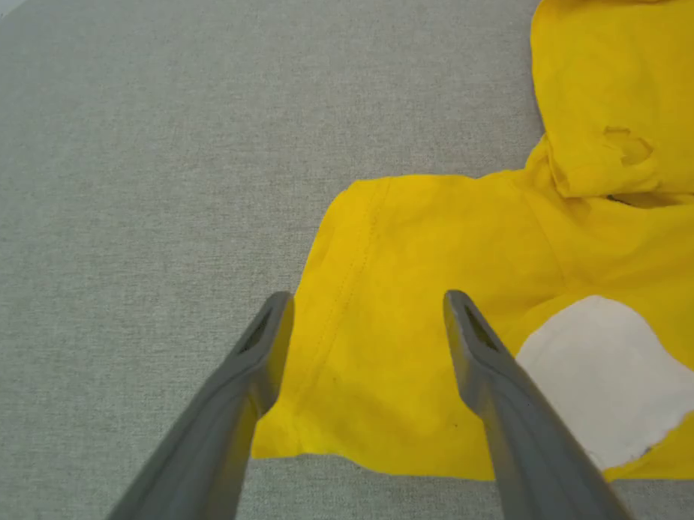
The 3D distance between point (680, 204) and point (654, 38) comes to nine centimetres.
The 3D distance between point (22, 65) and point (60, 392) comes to twenty-six centimetres.
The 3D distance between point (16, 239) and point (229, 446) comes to twenty-two centimetres.
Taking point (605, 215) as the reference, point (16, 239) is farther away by six centimetres.
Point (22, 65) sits twenty-nine centimetres from the camera.
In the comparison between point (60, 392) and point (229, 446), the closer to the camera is point (229, 446).
